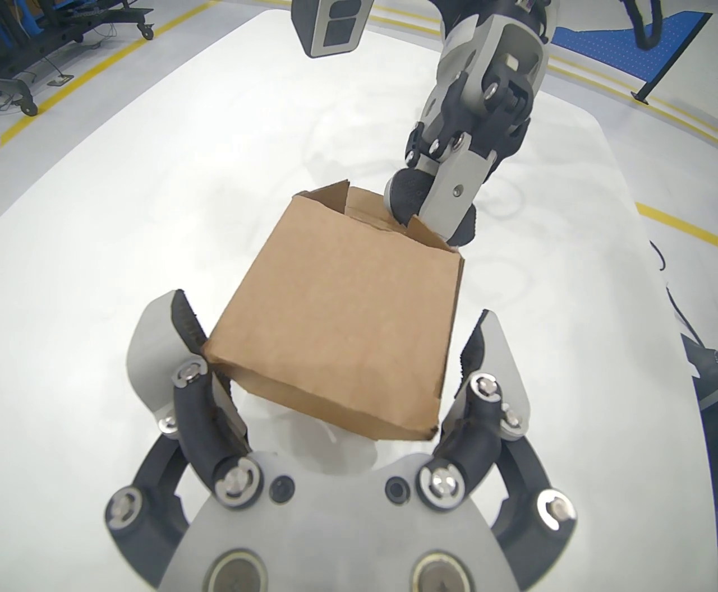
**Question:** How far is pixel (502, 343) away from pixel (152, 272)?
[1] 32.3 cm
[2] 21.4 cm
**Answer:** [2] 21.4 cm

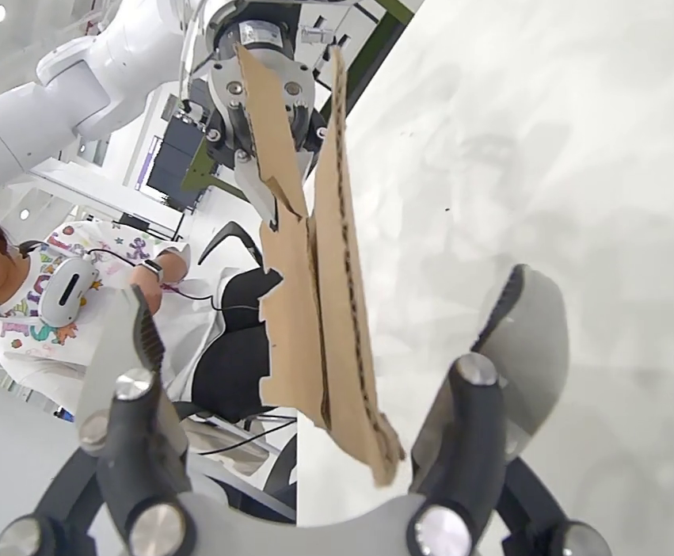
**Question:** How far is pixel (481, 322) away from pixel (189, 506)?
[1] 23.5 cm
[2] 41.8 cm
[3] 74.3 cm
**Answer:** [1] 23.5 cm

